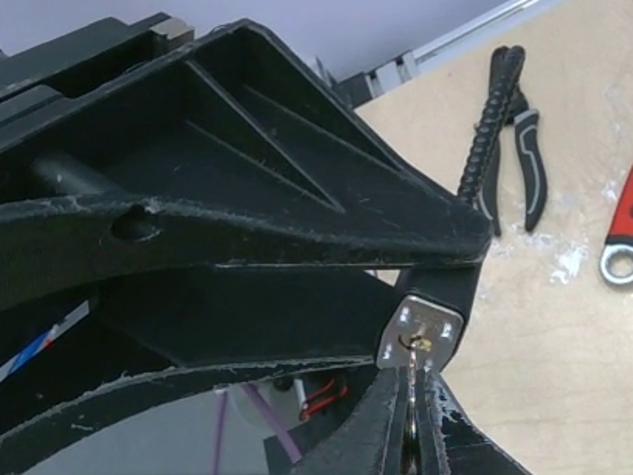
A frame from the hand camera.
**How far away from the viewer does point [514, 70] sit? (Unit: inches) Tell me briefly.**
In this image, the depth of point [514, 70] is roughly 22 inches.

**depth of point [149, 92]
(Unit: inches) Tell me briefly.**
In this image, the depth of point [149, 92] is roughly 6 inches.

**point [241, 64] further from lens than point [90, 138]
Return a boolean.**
true

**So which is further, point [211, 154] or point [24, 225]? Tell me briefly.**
Of point [211, 154] and point [24, 225], the more distant from the viewpoint is point [211, 154].

